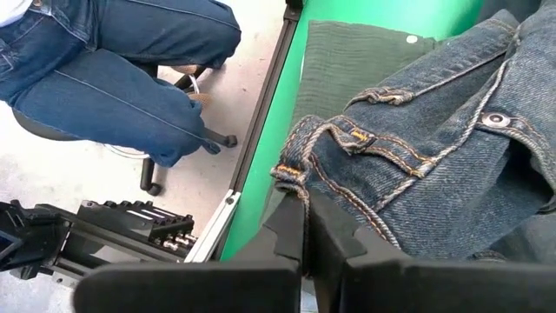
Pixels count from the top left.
Prompt: depth from camera for the surface at (114, 81)
Answer in a sentence.
Response: The surface at (114, 81) sits about 52.8 cm away.

Prompt: how far away is the surface at (301, 155) from the surface at (164, 105)
Tell me briefly.
Response: Approximately 53.2 cm.

Prompt: Who's closer to the camera, the surface at (369, 236) or the surface at (301, 155)? Answer in a sentence.
Response: That's the surface at (369, 236).

Prompt: The surface at (358, 228) and the surface at (387, 65): which is further from the camera? Answer in a sentence.
Response: The surface at (387, 65) is the more distant one.

Prompt: In terms of depth, which comes first from the camera: the surface at (164, 105) or the surface at (27, 215)? Tell me briefly.
Response: the surface at (27, 215)

Prompt: How long would a straight line from the surface at (369, 236) to the surface at (358, 228) be? Tell me briefly.
Response: About 0.5 cm, straight-line.

